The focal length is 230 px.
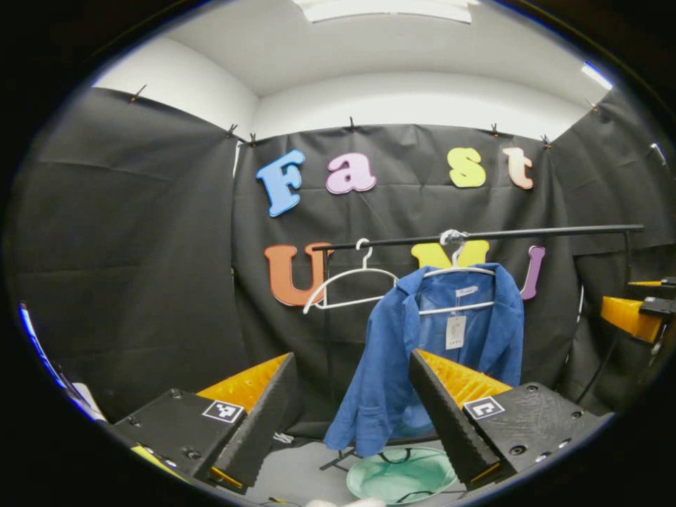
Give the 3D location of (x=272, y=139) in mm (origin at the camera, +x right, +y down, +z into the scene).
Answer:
(-365, -702, 1050)

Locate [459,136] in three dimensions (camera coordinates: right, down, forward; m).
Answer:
(0.565, -0.638, 0.823)

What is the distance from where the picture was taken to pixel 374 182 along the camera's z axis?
3.003 ft

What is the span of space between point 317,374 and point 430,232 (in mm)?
879

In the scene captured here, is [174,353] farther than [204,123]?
No

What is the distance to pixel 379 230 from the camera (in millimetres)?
885

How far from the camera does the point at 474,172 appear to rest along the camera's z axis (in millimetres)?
798

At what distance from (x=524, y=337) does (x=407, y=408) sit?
68.2 centimetres

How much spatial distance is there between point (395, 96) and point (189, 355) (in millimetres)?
1949

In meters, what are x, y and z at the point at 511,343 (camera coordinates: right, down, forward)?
(0.367, 0.218, 0.337)

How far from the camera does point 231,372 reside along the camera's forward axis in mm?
823

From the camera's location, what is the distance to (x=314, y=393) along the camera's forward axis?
911mm

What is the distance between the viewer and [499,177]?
757mm

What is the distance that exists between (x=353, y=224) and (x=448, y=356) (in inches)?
26.14

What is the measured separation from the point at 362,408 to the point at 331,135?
48.50 inches

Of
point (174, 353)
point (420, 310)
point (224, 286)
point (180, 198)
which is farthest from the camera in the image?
point (224, 286)

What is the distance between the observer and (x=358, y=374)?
0.431m

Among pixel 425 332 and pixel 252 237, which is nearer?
pixel 425 332

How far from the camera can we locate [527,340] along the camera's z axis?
0.649m

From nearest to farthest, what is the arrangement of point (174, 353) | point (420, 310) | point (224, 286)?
1. point (420, 310)
2. point (174, 353)
3. point (224, 286)

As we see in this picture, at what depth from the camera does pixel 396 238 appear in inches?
34.22

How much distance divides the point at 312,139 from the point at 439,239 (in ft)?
2.990
